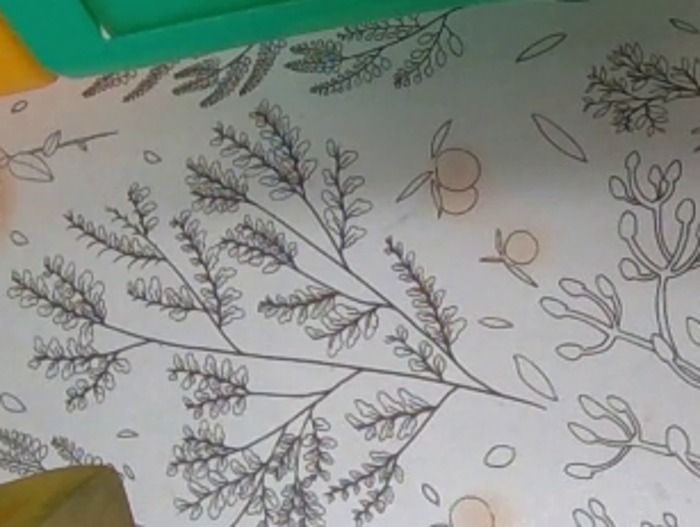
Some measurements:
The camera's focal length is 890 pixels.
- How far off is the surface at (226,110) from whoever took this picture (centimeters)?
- Approximately 19.6 centimeters.
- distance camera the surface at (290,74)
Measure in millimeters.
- Approximately 191 millimeters.
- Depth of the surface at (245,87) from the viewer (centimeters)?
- Approximately 19.5 centimeters.
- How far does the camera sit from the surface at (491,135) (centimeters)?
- Approximately 17.6 centimeters.
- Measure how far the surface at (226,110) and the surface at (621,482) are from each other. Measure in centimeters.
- Approximately 11.2 centimeters.
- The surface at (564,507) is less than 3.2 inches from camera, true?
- No.
